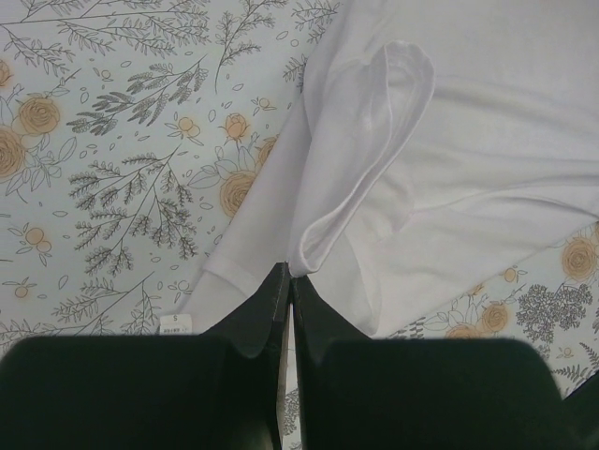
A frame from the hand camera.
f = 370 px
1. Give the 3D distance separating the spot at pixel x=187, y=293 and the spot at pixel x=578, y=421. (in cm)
39.8 cm
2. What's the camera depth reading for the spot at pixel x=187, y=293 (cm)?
28.9 cm
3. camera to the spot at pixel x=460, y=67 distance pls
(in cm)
32.1 cm
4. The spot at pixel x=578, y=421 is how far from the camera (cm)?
35.9 cm
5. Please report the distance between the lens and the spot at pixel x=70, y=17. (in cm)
26.6 cm
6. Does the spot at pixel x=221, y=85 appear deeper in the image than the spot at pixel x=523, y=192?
no
